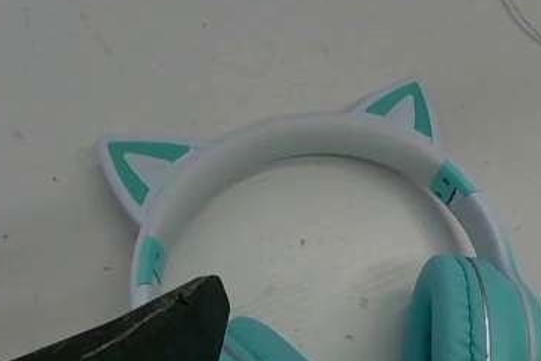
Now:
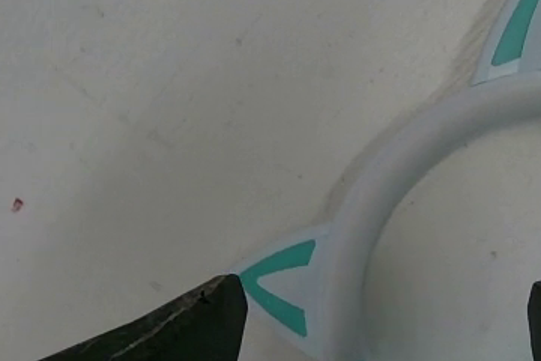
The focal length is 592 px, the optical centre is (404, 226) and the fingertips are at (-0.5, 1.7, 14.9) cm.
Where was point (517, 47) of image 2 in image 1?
[384, 110]
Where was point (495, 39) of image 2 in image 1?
[373, 99]
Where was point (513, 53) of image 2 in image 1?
[380, 112]
